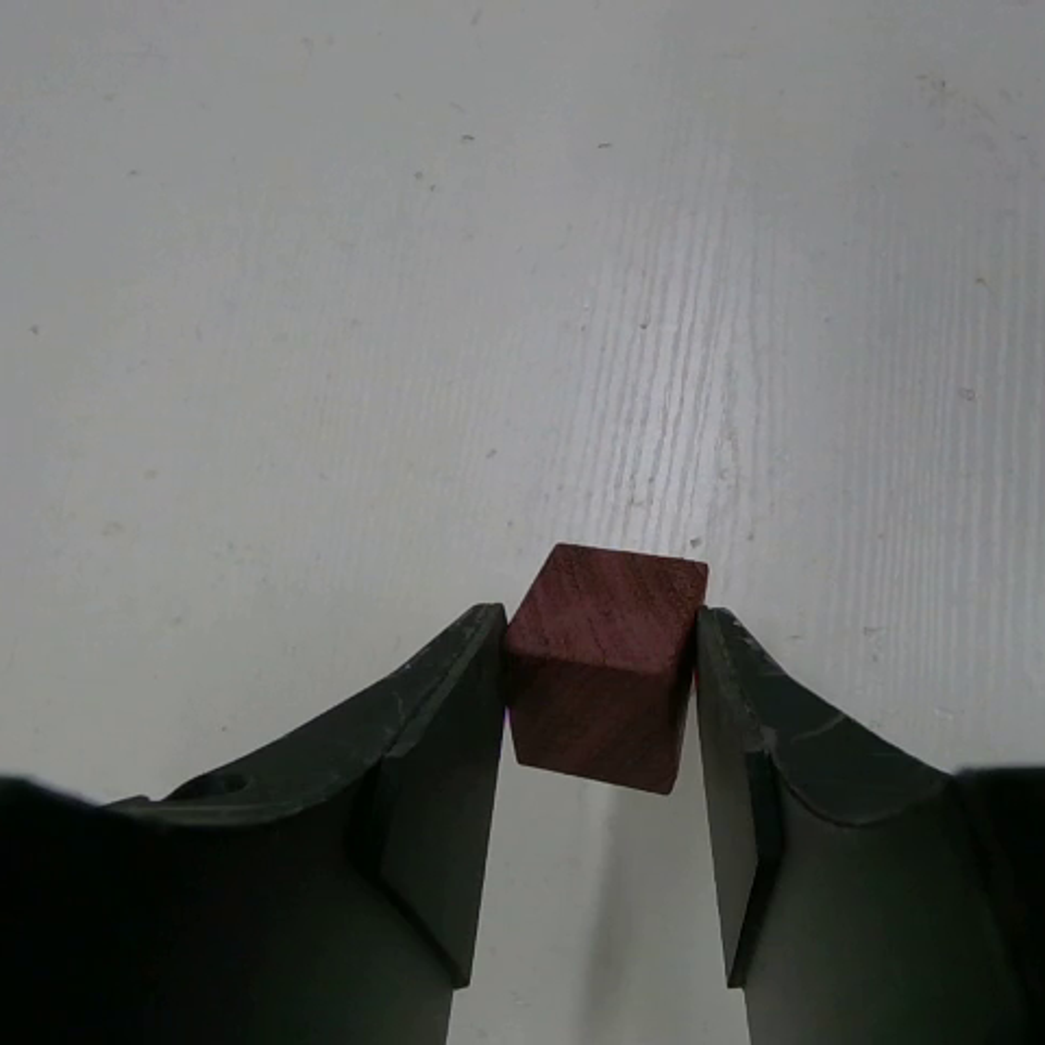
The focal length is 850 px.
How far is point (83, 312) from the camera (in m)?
0.275
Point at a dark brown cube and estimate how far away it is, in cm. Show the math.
Location: (610, 619)
Endpoints: (580, 777), (616, 551)
Span in the image = sqrt((616 - 580)^2 + (777 - 551)^2) = 229 px
Physical span ≈ 4.0 cm
Depth = focal length * physical span / span in the image = 850 * 4.0 / 229 = 14.8 cm
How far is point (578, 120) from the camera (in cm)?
25.8
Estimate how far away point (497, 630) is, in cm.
13.6
